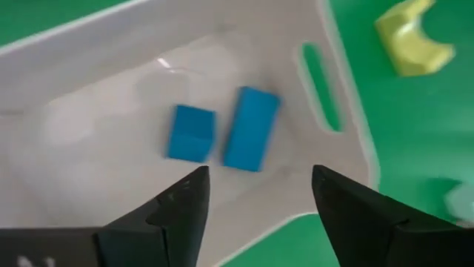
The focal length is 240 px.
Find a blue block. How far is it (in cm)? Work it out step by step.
Position in the image: (259, 103)
Edge pixels: (240, 168), (262, 92)
Span in the image = √((262 - 240)² + (168 - 92)²) = 79 px
Actual span ≈ 5.9 cm
Distance from the camera = focal length · actual span / span in the image = 240 · 5.9 / 79 = 17.9 cm
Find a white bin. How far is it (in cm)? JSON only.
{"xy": [91, 92], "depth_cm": 15.3}
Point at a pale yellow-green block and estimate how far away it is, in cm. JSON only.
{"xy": [420, 55], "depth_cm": 21.4}
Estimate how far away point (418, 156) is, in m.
0.264
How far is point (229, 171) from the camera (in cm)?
19.4
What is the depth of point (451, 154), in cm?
27.9
